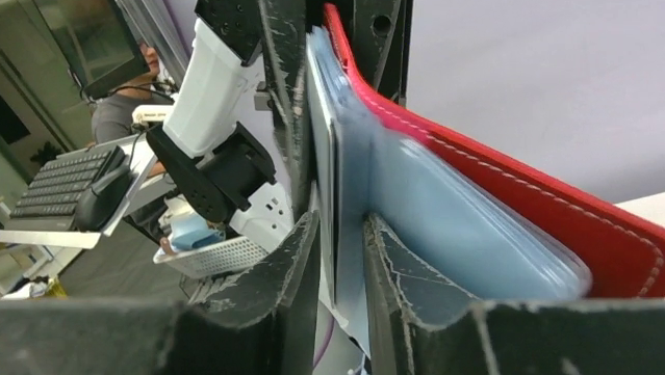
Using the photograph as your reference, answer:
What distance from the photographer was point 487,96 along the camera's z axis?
678 millimetres

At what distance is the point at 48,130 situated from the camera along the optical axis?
15.651 ft

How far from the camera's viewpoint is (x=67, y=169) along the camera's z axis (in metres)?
0.771

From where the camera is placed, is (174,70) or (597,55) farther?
(174,70)

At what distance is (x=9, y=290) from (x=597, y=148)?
441.9cm

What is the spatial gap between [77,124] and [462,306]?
17.663 feet

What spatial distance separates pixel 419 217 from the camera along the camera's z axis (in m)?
0.139

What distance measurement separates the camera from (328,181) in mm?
151

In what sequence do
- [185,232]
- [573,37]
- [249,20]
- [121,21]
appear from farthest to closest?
[185,232] > [573,37] > [121,21] > [249,20]

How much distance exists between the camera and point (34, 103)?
15.283 ft

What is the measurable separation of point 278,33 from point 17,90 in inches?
218.13

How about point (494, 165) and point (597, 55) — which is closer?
point (494, 165)

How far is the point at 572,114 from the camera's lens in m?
0.664

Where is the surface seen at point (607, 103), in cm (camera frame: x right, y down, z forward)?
(40.7, -12.5, 64.5)

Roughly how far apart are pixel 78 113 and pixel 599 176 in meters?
5.037

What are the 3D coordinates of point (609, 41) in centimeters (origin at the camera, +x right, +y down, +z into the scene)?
(38.4, -20.3, 59.9)

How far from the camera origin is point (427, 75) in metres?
0.681

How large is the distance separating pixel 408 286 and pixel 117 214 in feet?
1.928

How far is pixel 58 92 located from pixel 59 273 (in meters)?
1.848

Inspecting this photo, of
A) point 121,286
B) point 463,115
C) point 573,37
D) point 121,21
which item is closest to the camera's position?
point 121,21

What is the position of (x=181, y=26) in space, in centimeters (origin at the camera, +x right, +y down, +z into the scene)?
(-24.1, -25.8, 71.4)

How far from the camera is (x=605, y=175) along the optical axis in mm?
704

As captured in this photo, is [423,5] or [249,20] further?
[423,5]
